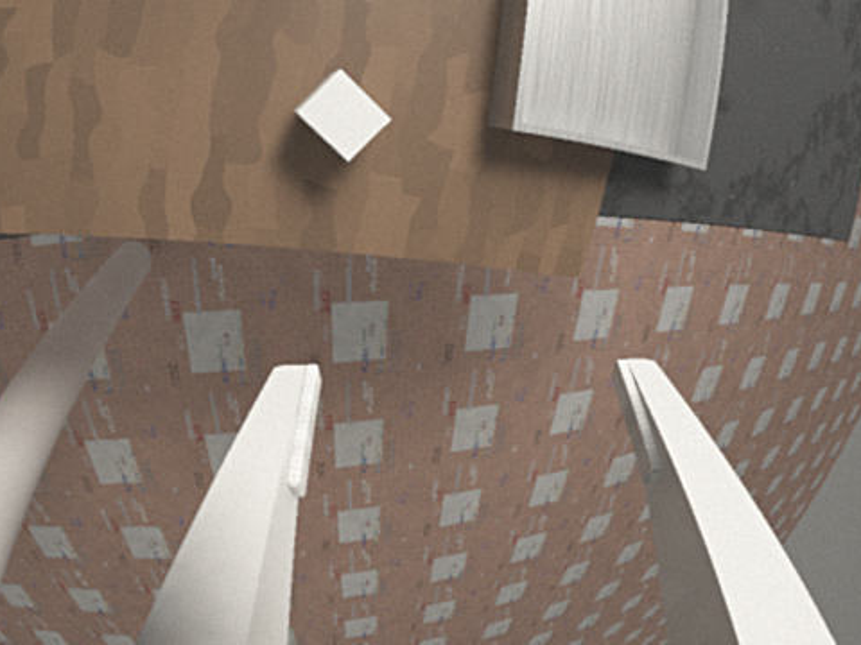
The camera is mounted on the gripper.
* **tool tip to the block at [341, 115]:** 12.9 centimeters.
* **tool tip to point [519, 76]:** 15.6 centimeters.
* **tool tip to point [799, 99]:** 38.6 centimeters.
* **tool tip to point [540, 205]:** 18.1 centimeters.
